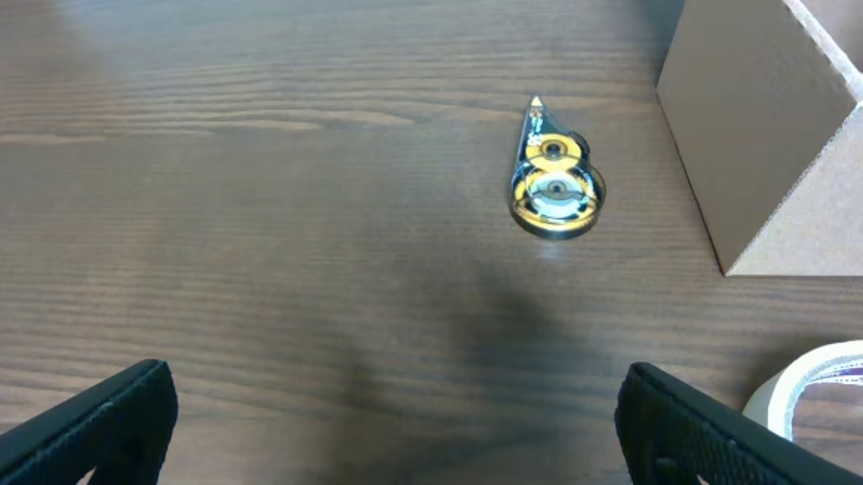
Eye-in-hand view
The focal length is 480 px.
Suppose the robot picks up the tape roll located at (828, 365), then the black correction-tape dispenser. Which way does its hand move between the picks, left or right?
1) right 2) left
2)
A lid slides in horizontally and hides the tape roll only after hiding the black correction-tape dispenser. From which side of the image does it enter: right or left?
1) left 2) right
1)
A graduated filter darkens the photo progressively toward its top edge. Which of the tape roll or the black correction-tape dispenser gets darkened more?
1) the tape roll 2) the black correction-tape dispenser
2)
